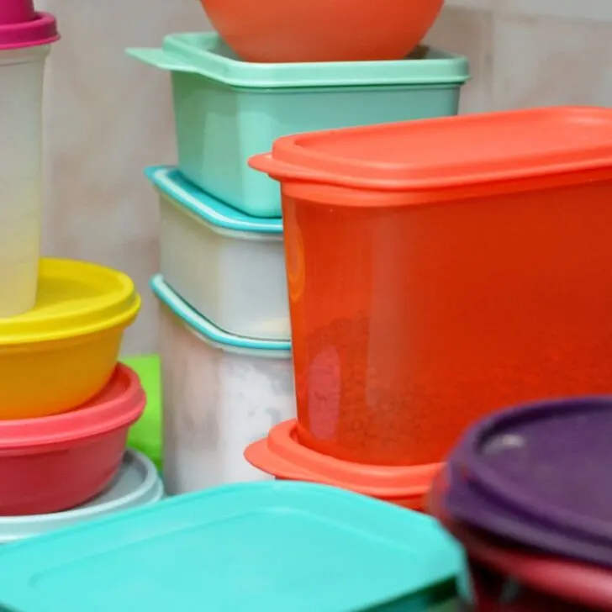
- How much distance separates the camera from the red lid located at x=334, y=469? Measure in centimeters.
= 80.9
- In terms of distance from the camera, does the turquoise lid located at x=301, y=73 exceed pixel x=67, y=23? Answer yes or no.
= No.
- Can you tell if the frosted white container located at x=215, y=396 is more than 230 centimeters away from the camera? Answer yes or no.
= No.
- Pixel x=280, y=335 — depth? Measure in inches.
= 35.5
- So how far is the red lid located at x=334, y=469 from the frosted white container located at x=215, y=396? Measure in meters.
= 0.134
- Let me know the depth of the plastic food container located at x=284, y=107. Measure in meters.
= 0.892
